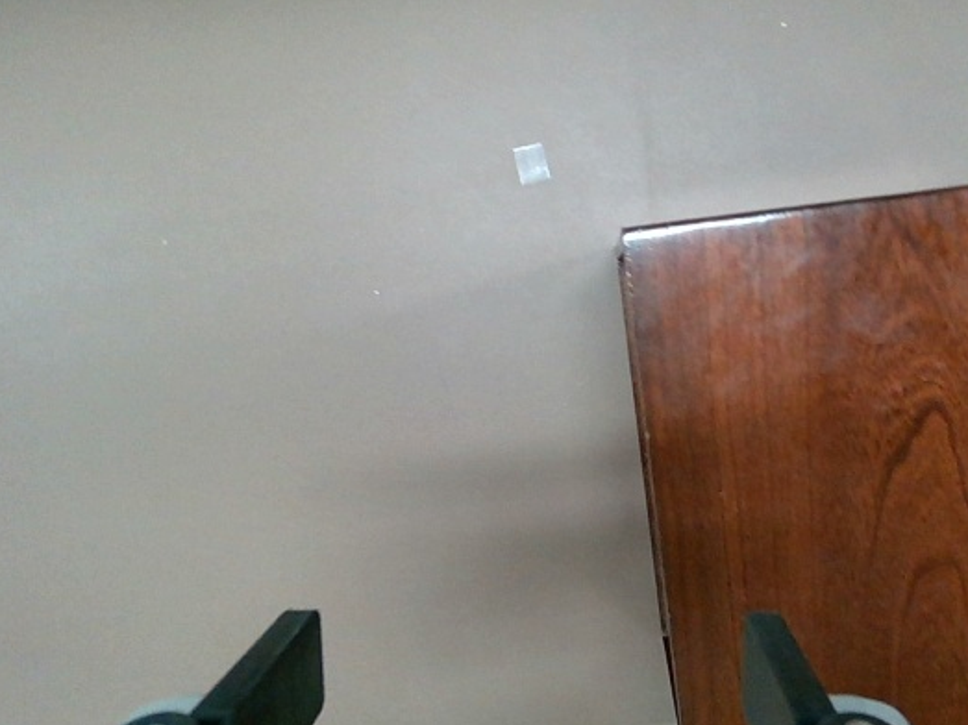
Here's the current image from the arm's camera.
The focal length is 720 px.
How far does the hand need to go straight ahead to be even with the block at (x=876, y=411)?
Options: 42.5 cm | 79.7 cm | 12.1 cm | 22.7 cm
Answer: 22.7 cm
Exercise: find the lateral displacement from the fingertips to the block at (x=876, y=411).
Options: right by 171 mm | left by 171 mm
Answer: right by 171 mm
